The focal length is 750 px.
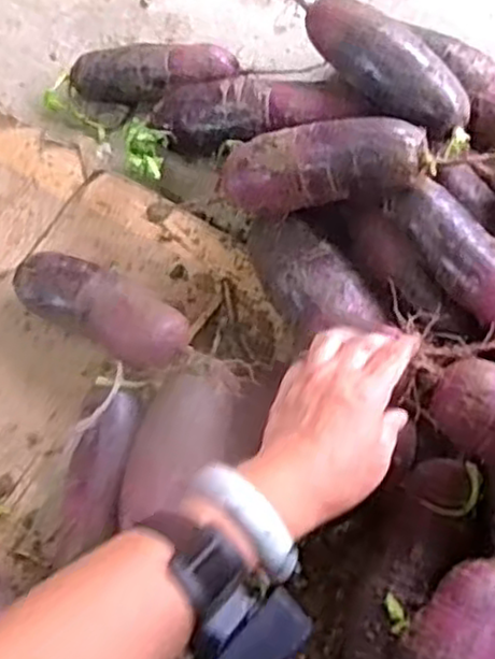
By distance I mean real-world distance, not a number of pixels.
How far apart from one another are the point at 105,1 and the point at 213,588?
75.3cm

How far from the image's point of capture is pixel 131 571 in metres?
0.379

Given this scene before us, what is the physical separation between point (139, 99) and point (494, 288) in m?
0.448

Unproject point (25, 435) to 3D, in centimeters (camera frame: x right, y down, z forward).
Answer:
(-21.0, 9.7, 73.4)

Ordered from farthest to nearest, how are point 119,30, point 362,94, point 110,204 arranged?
point 119,30 → point 110,204 → point 362,94

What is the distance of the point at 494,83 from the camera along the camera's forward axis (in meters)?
0.718

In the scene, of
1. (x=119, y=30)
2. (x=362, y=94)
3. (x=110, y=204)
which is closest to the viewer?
(x=362, y=94)

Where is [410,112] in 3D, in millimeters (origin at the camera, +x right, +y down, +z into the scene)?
(154, -206, 688)

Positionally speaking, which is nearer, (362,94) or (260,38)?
(362,94)

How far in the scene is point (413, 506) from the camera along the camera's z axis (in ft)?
2.061

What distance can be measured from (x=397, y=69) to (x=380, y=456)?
1.291ft

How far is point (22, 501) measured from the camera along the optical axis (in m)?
0.719

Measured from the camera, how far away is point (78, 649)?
13.91 inches

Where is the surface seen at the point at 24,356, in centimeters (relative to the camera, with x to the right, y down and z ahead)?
(-21.9, 2.3, 75.4)

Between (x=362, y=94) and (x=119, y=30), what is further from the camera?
(x=119, y=30)

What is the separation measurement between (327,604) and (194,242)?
1.176ft

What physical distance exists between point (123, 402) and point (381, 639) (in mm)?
279

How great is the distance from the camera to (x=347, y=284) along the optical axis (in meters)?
0.670

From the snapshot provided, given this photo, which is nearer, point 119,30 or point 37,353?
point 37,353

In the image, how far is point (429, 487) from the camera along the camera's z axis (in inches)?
24.69

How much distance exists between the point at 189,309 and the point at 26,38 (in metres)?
0.423

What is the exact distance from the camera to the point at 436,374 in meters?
0.580

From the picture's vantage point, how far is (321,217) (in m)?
0.755
